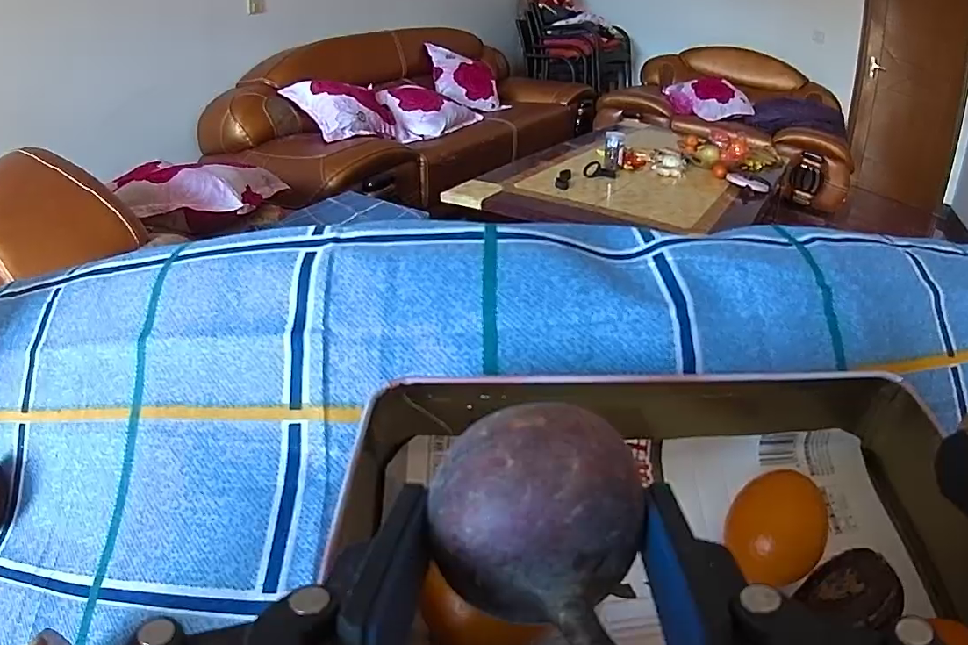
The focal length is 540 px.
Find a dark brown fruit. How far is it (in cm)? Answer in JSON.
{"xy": [538, 491], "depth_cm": 9.5}
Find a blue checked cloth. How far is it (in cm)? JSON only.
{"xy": [167, 404], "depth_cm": 18.7}
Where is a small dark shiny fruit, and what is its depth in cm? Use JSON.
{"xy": [855, 587], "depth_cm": 12.8}
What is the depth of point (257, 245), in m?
0.221
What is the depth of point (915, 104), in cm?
288.6
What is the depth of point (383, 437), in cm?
17.1
